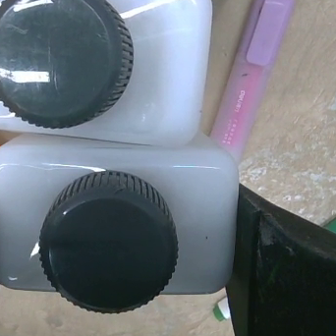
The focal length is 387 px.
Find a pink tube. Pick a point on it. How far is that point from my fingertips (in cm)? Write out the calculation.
Where the fingertips would meet: pixel (112, 183), depth ≈ 15.0 cm
Pink tube: pixel (252, 67), depth ≈ 24.1 cm
Ahead = object depth - fingertip depth = 24.1 - 15.0 = 9.1 cm
Right of the fingertips ≈ 8.7 cm
Down from the fingertips ≈ -6.2 cm
Distance = √(ahead² + right² + down²) = √(9.1² + 8.7² + (-6.2)²) = 14.0 cm
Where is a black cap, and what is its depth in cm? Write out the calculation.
Position in the image: (109, 239)
Edge pixels: (39, 250), (176, 236)
Apparent span = √((176 - 39)² + (250 - 236)²) = 138 px
Real span ≈ 3.2 cm
Distance from the camera = focal length · real span / apparent span = 387 · 3.2 / 138 = 9.0 cm
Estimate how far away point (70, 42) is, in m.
0.086
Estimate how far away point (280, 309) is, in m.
0.088
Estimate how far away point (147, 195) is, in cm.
9.4
